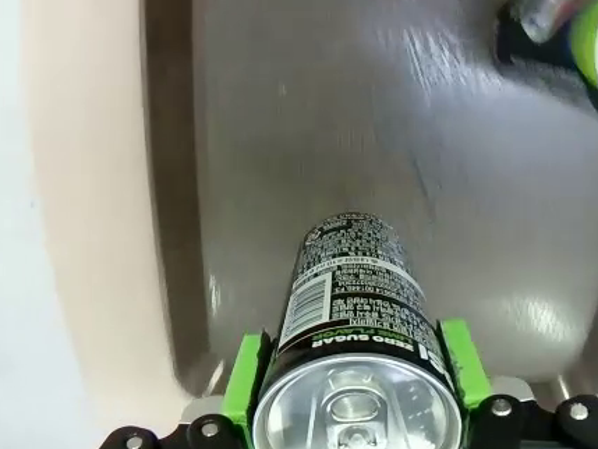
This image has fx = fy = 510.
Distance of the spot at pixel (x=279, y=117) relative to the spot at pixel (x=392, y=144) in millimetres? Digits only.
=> 62
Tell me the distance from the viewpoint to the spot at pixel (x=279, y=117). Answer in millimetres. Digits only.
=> 261
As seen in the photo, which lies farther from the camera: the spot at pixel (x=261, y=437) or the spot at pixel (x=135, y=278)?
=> spot at pixel (x=135, y=278)
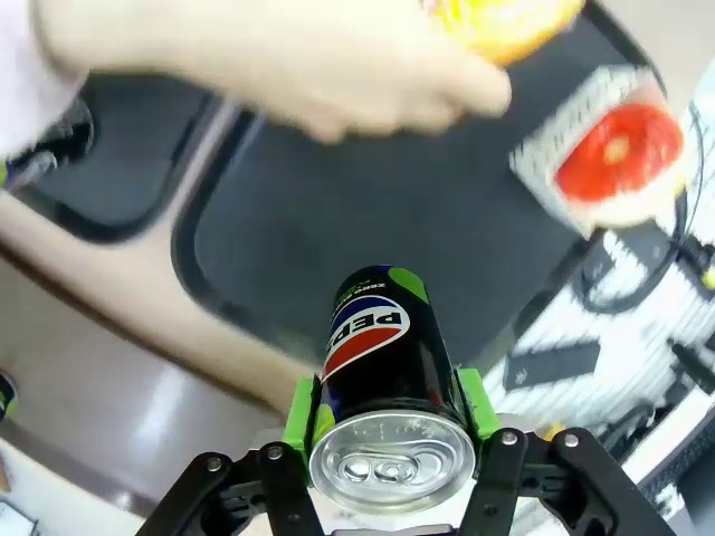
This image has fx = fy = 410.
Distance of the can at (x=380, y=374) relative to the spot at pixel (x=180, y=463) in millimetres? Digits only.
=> 319
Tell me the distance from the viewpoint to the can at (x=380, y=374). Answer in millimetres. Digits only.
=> 131
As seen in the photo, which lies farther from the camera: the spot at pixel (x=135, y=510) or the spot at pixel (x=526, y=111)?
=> spot at pixel (x=135, y=510)
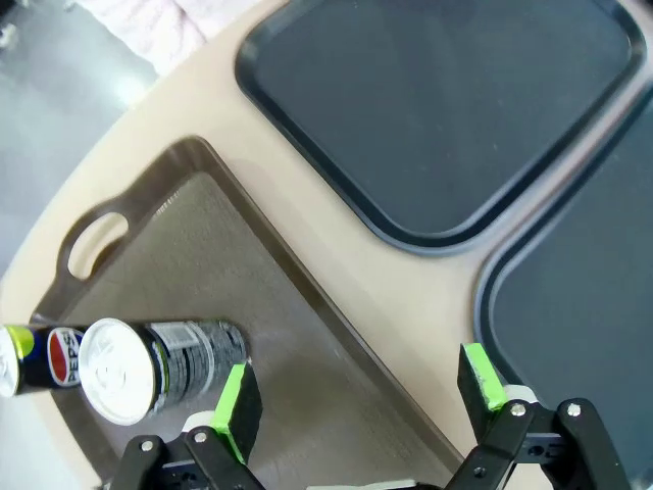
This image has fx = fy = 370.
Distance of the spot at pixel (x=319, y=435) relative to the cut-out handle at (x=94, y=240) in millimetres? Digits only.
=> 239
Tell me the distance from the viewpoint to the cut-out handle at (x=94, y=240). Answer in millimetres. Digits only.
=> 273
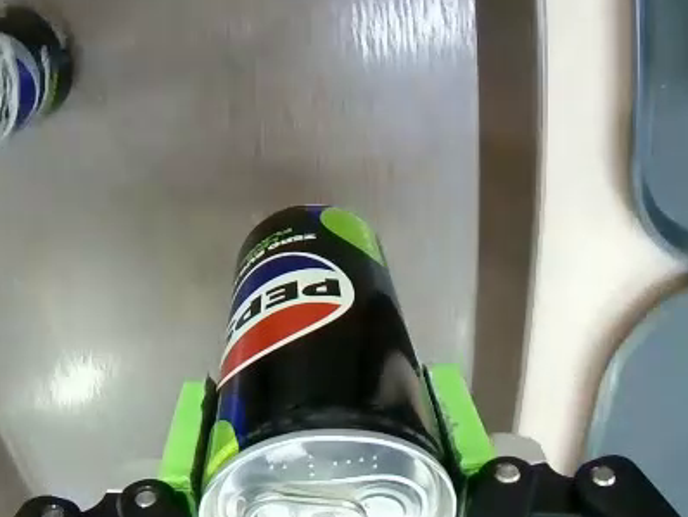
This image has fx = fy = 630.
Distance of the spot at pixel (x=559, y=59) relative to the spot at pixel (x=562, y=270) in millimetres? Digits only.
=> 105
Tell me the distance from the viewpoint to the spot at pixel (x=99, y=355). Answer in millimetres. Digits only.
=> 274
